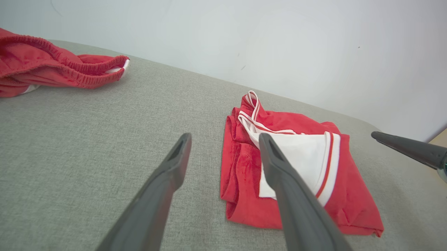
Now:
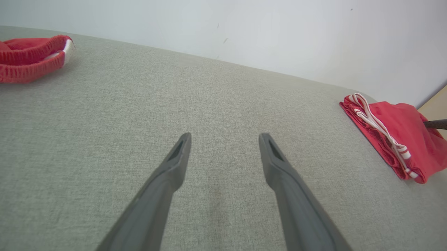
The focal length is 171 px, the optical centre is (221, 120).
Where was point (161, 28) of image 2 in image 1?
[189, 53]
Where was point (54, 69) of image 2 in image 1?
[114, 80]
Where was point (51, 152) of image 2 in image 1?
[113, 142]
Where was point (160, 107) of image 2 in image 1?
[193, 118]
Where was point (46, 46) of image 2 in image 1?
[111, 63]
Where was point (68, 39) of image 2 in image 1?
[127, 59]
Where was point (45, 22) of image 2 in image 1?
[93, 40]
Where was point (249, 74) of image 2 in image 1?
[264, 98]
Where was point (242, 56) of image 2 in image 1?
[257, 82]
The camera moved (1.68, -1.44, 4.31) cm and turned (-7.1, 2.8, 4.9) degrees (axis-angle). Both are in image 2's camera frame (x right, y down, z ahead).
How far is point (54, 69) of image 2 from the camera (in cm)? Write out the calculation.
Match in image 1: (114, 80)
Lens distortion: too large to triangulate
Depth ≈ 18.4 cm
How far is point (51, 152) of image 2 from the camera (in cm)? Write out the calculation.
Match in image 1: (113, 142)
Lens distortion: too large to triangulate
Depth ≈ 13.4 cm
